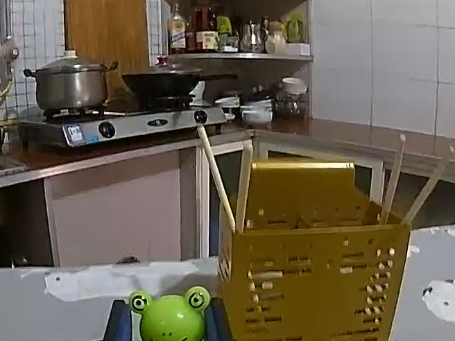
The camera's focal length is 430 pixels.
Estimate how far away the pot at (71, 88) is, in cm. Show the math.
Physical span ≈ 24.3 cm
Edge pixels: (35, 88), (107, 78)
Apparent span = √((107 - 35)² + (88 - 78)²) = 73 px
Depth = focal length × physical span / apparent span = 430 × 24.3 / 73 = 143.1 cm
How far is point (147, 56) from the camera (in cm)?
195.1
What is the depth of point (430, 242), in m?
0.564
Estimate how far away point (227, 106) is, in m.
2.097
